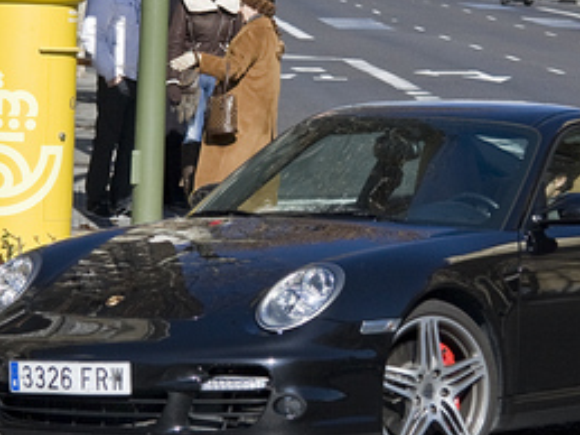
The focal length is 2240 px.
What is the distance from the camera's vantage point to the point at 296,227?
7.61m

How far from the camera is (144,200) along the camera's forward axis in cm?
1060

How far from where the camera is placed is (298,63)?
35664 mm

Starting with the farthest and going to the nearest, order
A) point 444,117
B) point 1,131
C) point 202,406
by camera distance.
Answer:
1. point 1,131
2. point 444,117
3. point 202,406

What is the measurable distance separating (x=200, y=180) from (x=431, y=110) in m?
5.99

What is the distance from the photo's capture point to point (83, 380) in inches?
269

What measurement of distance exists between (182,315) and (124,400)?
315 mm

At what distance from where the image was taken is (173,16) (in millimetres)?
14683

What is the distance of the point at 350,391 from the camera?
6.86 metres

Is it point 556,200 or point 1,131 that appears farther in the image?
point 1,131

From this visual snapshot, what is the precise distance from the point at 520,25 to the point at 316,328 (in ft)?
152

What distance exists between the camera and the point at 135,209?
419 inches

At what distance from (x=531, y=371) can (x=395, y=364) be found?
2.07 feet

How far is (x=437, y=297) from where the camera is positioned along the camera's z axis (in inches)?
284

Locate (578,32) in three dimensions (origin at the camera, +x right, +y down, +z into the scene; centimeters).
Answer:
(651, -416, 5038)

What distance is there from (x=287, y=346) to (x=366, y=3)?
57.9 meters

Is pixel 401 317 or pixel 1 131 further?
pixel 1 131

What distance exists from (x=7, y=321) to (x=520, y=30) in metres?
43.5

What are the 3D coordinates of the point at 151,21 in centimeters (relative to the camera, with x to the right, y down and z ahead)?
(-65, -91, 1043)

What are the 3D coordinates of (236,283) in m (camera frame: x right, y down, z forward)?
(-0.17, 0.21, 7.02)

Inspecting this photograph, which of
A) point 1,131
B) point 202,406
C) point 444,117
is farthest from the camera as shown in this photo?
point 1,131

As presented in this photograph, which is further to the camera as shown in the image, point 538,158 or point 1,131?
point 1,131

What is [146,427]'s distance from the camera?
22.4ft
